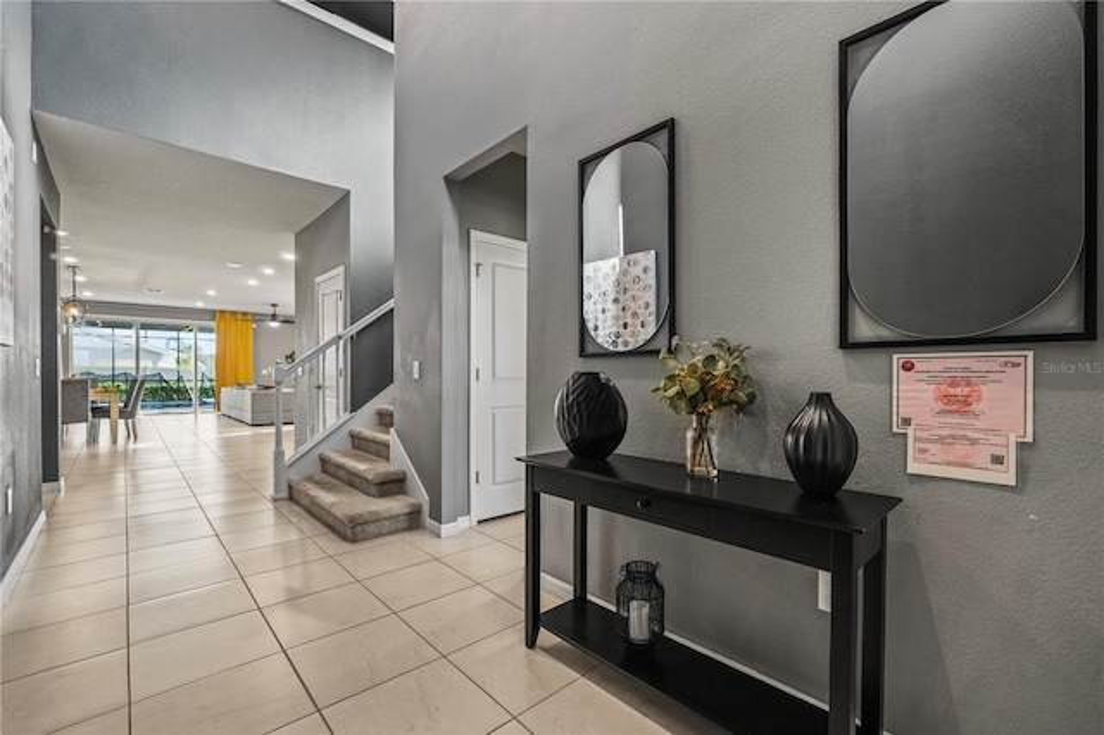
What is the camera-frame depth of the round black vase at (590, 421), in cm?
190.5
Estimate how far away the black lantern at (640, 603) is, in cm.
180.6
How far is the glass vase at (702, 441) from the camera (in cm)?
165.8
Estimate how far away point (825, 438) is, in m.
1.343
